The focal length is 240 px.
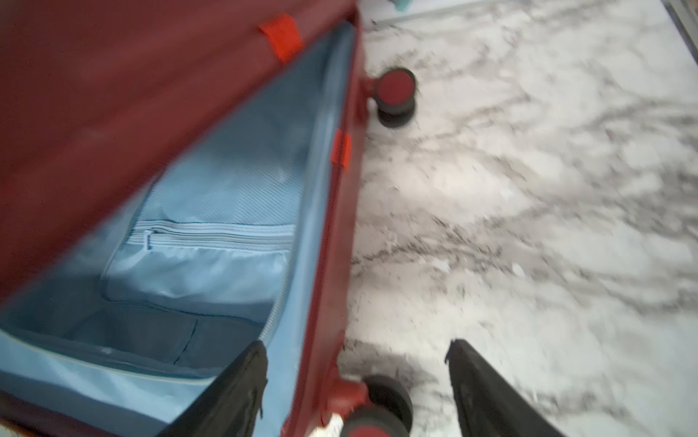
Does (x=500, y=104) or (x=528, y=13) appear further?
(x=528, y=13)

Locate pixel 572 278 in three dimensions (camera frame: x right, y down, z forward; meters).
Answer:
(0.209, 0.054, 0.229)

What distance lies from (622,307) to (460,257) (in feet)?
0.44

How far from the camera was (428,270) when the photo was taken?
0.856 feet

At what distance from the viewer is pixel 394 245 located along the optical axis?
278mm

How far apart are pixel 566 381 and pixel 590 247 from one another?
4.61 inches

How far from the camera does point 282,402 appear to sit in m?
0.13

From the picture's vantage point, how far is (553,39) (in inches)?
13.25

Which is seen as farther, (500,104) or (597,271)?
(500,104)

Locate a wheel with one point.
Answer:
(394, 91)

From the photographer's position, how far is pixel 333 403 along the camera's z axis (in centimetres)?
18.3

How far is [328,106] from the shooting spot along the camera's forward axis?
18.1cm

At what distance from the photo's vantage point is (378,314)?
0.26 m

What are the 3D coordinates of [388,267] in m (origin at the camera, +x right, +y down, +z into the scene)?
(0.043, 0.052, 0.271)

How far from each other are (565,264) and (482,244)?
7.3cm

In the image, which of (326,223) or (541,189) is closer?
(326,223)

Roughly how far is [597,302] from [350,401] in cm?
23.2

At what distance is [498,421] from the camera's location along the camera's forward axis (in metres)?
0.07
